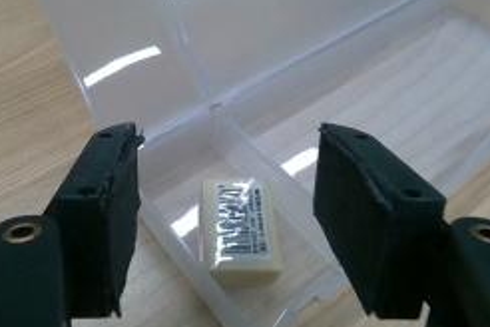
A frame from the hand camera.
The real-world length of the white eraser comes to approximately 1.3 in.
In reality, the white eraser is 0.9 in wide.
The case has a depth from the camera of 7.9 in.
